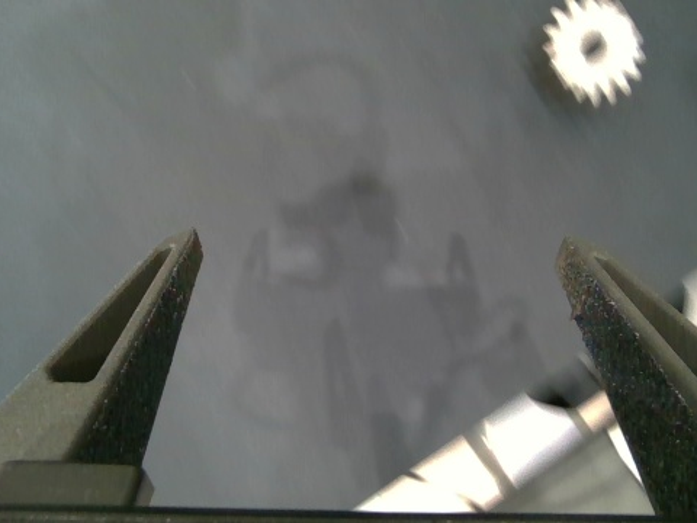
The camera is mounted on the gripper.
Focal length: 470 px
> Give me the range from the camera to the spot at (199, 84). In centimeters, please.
23.8
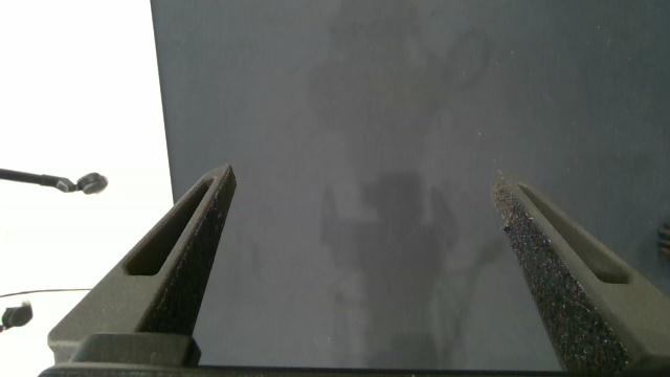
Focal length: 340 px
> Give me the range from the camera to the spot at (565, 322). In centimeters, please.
8.4
